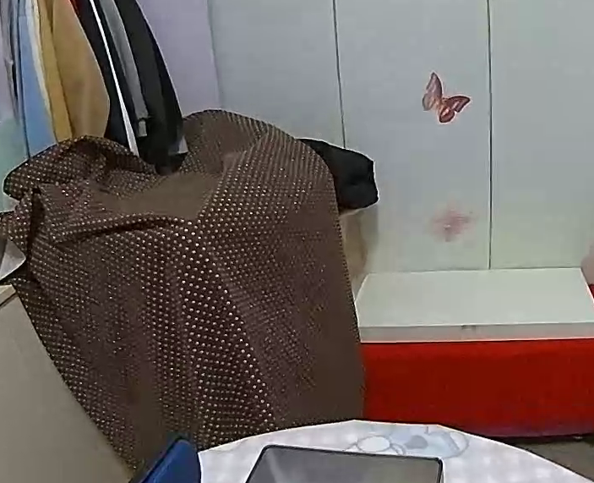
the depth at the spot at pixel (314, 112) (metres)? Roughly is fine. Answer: 1.4m
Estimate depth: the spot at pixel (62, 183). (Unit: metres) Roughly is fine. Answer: 1.0m
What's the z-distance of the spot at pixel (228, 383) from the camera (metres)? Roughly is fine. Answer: 0.8m
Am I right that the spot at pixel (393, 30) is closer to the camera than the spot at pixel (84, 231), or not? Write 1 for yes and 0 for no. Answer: 0
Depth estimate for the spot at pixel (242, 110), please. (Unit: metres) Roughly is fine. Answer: 1.5m
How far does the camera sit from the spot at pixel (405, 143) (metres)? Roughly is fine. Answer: 1.4m
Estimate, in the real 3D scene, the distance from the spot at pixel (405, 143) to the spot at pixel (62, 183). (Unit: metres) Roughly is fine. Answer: 0.9m
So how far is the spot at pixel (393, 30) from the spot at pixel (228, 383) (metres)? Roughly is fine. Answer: 1.0m
